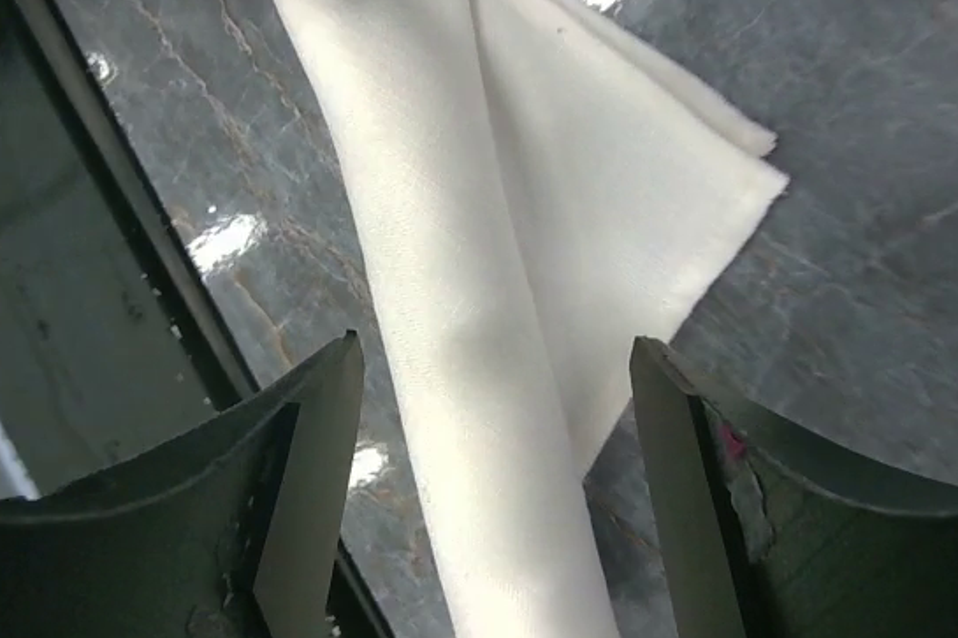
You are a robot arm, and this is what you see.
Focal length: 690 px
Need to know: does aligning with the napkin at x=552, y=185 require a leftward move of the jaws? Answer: No
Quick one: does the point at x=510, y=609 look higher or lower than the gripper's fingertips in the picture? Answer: Lower
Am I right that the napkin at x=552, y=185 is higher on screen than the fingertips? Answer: Yes
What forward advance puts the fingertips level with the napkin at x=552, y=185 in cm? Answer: 7.2 centimetres
